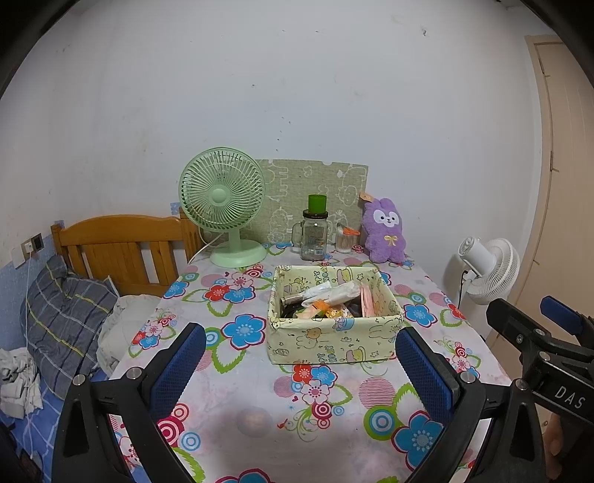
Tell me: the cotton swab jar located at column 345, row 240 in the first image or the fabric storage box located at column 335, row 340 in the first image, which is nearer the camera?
fabric storage box
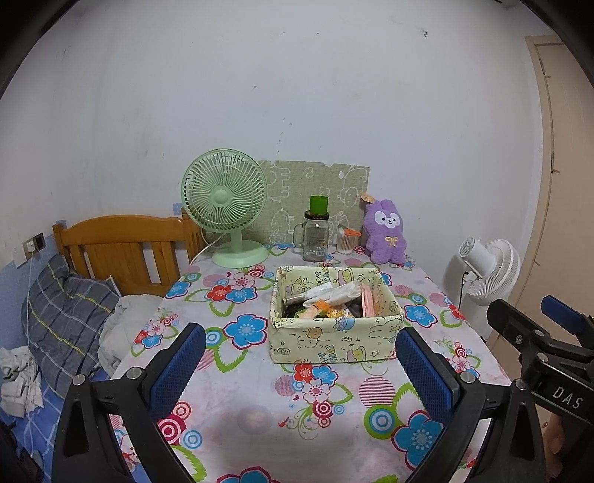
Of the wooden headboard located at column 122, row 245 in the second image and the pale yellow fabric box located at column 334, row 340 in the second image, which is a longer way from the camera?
wooden headboard
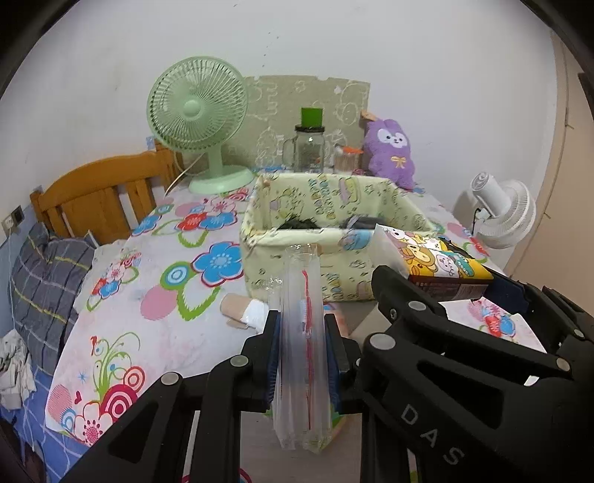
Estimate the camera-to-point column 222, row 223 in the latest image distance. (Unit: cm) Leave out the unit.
39.8
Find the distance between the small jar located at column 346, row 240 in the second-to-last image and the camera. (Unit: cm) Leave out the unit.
72.4
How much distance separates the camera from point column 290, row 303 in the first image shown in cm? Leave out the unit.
40.4
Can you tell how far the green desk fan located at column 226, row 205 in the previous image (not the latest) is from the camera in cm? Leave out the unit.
51.2
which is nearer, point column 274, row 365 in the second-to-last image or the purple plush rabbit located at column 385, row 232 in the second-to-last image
point column 274, row 365 in the second-to-last image
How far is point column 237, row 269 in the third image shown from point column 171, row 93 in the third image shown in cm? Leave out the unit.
37.6
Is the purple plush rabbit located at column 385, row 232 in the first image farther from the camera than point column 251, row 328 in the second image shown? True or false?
True
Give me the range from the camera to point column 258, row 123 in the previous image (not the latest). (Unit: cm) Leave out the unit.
63.1
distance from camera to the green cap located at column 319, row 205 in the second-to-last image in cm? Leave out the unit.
62.6
